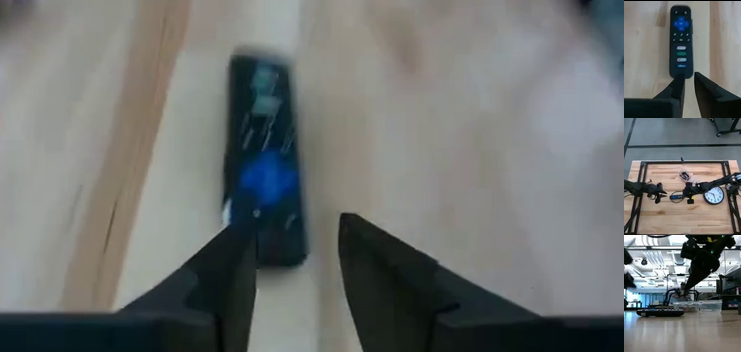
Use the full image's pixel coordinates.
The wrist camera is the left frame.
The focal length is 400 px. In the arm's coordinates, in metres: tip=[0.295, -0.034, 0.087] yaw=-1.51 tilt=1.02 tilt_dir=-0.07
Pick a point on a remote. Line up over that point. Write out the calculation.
Remote: pixel (268, 163)
Where the gripper would land: (246, 317)
Error right in the image ≈ 0.005 m
Error up in the image ≈ 0.067 m
Image right, in the arm's axes = (cos(yaw), sin(yaw)) = (cos(-1.51), sin(-1.51)) = (0.061, -0.998)
Image up, in the arm's axes = (-sin(yaw), cos(yaw)) = (0.998, 0.061)
Move = error right × image right + error up × image up = 0.005 × (0.061, -0.998) + 0.067 × (0.998, 0.061) = (0.067, -0.001) m
Target = tip + move = (0.295, -0.034) + (0.067, -0.001) = (0.362, -0.035) m
Distance to move = √(0.067² + (-0.001)²) = 0.067 m
Lined up before moving (within 0.02 m)? 0.067 ≥ 0.02, so no
